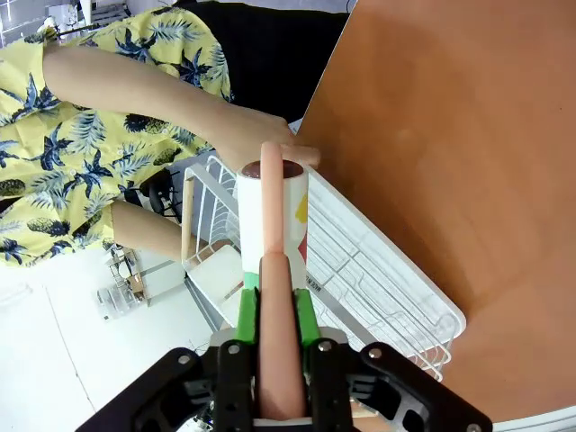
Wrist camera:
<question>How far from the point at (532, 283) is the roller near (273, 226)?</question>
<answer>about 0.32 m</answer>
<question>How far from the point at (68, 342) is the point at (130, 306)?</question>
<answer>about 1.13 m</answer>
<question>How far from the point at (24, 343) is the point at (74, 269)?</question>
<answer>about 1.42 m</answer>
<question>How far from the point at (417, 234) is the point at (432, 388)?</question>
<answer>about 0.34 m</answer>
<question>Compare the depth of the roller near (273, 226) and the point at (417, 234); which is closer to the camera?</question>
<answer>the roller near (273, 226)</answer>
<question>How far does the camera sit from the point at (532, 283)?</question>
<answer>about 0.29 m</answer>
